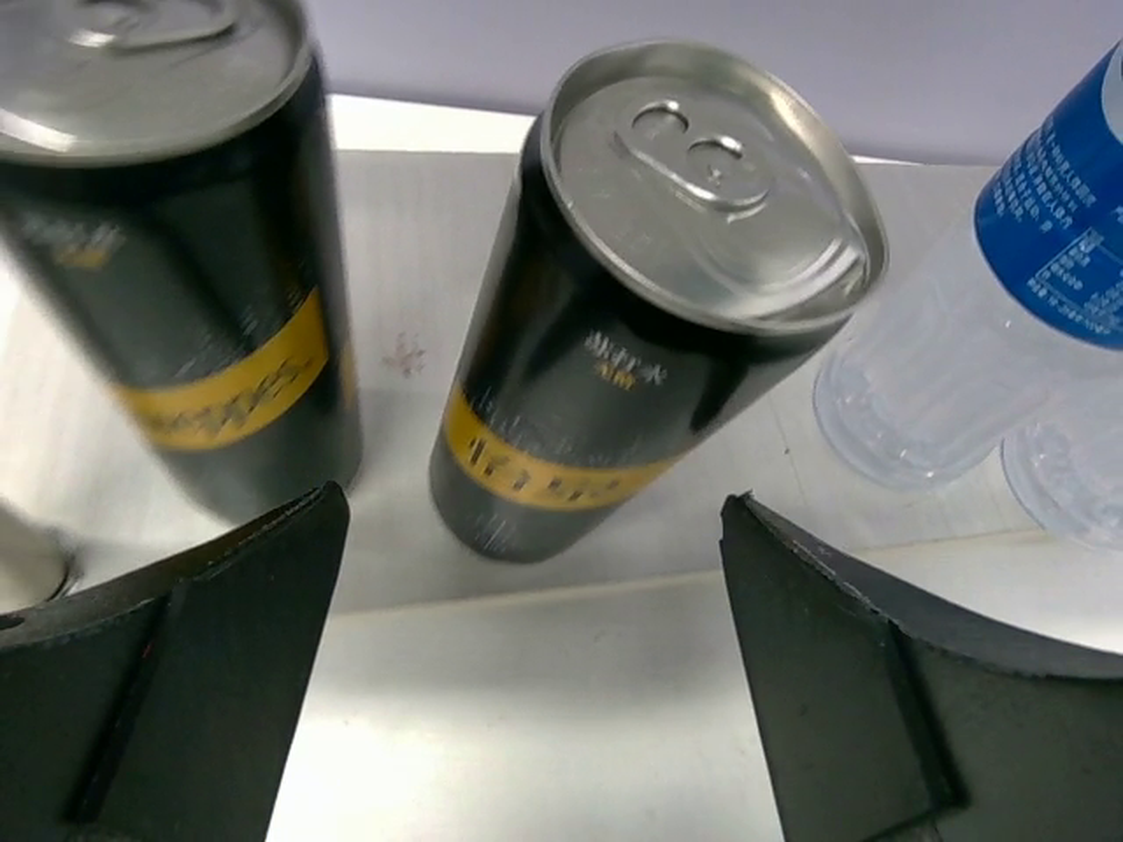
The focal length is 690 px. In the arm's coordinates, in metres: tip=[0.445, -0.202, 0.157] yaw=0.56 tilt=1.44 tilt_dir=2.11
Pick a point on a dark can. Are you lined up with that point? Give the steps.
Dark can: pixel (667, 299)
Going straight down, the gripper lands at: (531, 507)
Gap right in the picture ≈ 0.008 m
Gap up in the picture ≈ -0.001 m
Picture right, in the arm's axes = (cos(yaw), sin(yaw)) = (cos(0.56), sin(0.56)) = (0.847, 0.531)
Picture up, in the arm's axes = (-sin(yaw), cos(yaw)) = (-0.531, 0.847)
Move = gap right * picture right + gap up * picture up = 0.008 * (0.847, 0.531) + (-0.001) * (-0.531, 0.847) = (0.007, 0.003) m
Target = tip + move = (0.445, -0.202) + (0.007, 0.003) = (0.452, -0.199) m
Length of the move = sqrt(0.007^2 + 0.003^2) = 0.008 m
Lined up (within 0.02 m)? 0.008 < 0.02, so yes
